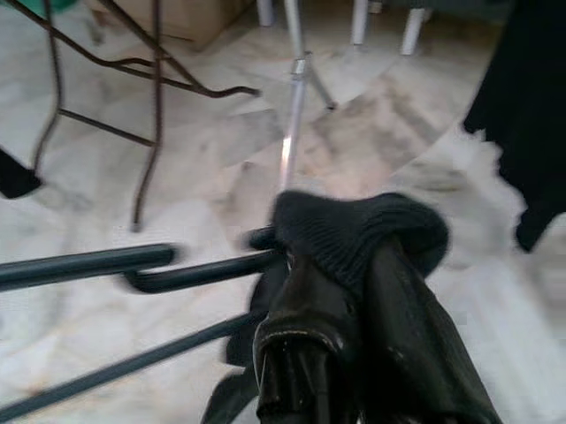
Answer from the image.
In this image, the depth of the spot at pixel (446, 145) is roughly 105 centimeters.
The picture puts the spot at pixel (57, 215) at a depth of 101 centimeters.
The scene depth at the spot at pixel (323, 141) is 110 centimeters.
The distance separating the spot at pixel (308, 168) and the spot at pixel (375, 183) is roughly 20 centimeters.
